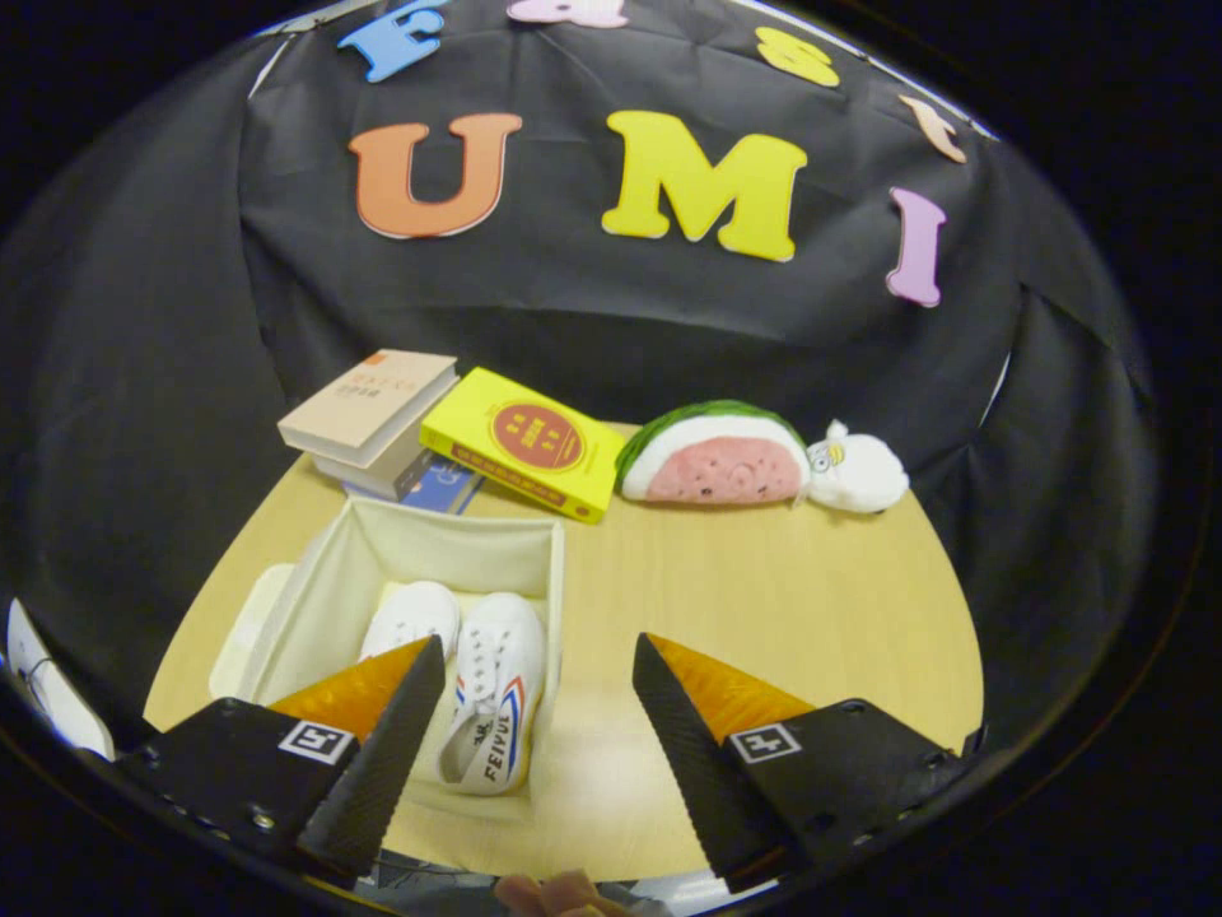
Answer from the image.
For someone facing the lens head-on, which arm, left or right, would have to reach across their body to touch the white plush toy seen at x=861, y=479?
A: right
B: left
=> A
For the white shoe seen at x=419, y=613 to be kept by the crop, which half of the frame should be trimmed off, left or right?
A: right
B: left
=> A
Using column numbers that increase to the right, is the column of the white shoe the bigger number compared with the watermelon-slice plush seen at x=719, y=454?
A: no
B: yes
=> A
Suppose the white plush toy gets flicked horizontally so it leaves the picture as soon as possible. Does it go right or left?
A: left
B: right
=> B
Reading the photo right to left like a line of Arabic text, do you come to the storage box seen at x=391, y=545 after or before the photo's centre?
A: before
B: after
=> B
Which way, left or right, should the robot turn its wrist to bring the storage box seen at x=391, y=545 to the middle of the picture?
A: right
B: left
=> B
